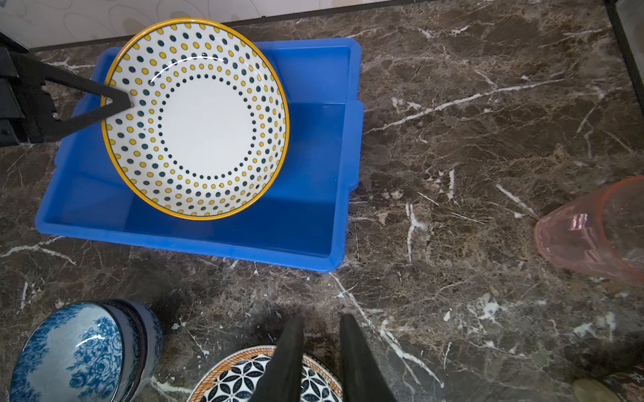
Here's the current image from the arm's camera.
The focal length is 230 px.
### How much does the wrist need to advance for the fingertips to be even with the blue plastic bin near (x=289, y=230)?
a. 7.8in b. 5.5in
a

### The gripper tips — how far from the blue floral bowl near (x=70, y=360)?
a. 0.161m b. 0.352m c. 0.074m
b

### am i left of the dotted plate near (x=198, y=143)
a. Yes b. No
b

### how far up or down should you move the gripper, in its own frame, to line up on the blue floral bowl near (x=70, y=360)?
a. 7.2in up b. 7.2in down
b

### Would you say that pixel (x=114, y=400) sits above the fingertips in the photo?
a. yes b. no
b

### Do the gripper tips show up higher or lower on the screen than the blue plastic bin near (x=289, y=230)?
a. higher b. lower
b

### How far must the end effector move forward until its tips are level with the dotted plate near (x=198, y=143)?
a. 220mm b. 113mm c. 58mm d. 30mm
a

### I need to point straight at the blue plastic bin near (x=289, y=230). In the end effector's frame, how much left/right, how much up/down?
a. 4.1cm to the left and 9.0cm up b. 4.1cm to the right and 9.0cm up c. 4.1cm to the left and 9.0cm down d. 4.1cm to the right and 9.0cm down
c

